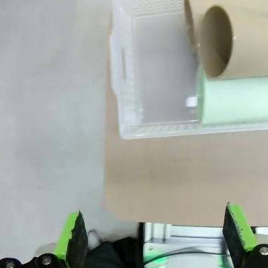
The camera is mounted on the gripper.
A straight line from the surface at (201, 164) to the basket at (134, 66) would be 19.6 cm long.
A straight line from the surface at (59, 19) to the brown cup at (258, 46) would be 145.6 cm long.
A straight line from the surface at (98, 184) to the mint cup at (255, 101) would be 122.7 cm long.
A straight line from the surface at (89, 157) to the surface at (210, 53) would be 119.4 cm long.
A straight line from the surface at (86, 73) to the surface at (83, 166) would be 52.9 cm long.
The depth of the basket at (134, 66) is 40.8 cm.
